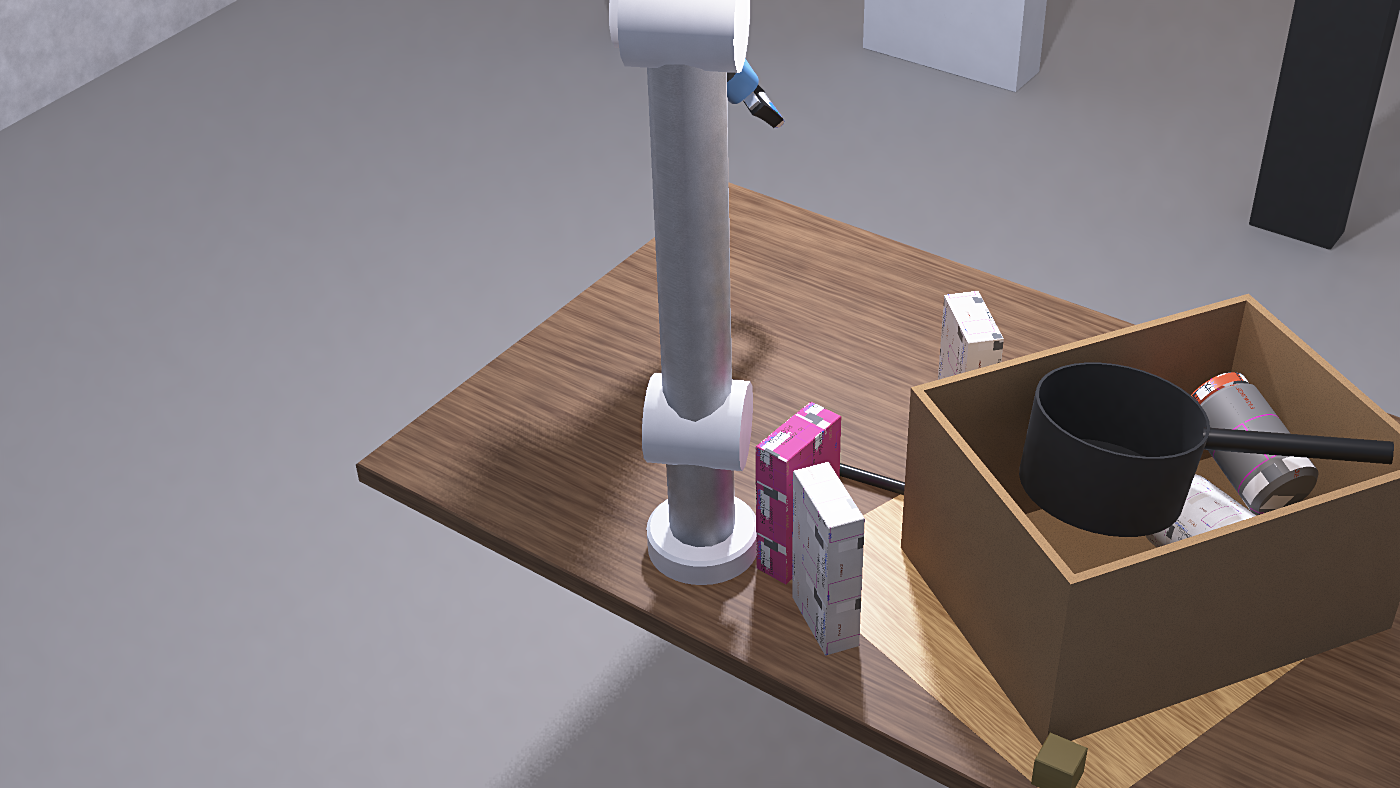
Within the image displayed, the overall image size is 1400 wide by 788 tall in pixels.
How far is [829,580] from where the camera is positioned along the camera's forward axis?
5.313 ft

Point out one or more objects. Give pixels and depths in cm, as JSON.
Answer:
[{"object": "box", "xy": [827, 557], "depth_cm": 160.0}]

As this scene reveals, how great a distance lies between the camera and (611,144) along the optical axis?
413.5cm

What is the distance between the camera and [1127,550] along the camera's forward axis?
5.862ft

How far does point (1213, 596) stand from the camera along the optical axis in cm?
154.0

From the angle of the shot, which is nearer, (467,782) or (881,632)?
(881,632)

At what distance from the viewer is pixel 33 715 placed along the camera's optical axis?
2738 millimetres

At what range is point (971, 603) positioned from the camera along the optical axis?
1661 mm

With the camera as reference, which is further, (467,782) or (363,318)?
(363,318)

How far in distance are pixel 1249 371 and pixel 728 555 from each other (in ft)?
1.944

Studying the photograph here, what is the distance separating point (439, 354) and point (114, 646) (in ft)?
3.043

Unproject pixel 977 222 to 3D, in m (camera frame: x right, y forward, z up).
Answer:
(0.631, 3.812, 0.390)

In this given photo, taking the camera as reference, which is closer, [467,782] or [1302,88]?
[467,782]

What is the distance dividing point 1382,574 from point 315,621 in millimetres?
1841

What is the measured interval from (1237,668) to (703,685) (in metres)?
1.251

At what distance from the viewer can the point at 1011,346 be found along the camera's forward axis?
81.88 inches

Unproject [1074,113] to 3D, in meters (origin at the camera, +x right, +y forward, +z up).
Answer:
(0.937, 4.190, 0.702)

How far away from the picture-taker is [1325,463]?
1.710m
